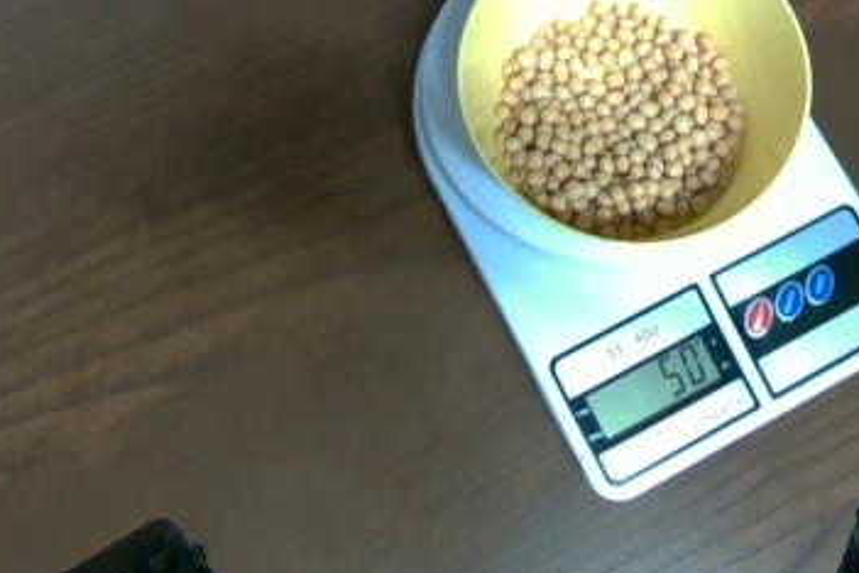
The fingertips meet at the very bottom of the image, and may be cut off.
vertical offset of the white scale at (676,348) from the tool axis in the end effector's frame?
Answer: Go 8.8 cm down.
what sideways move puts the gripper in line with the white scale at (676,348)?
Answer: Approximately 5.9 cm to the right.
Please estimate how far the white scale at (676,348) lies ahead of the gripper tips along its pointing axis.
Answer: Around 19.9 cm to go.
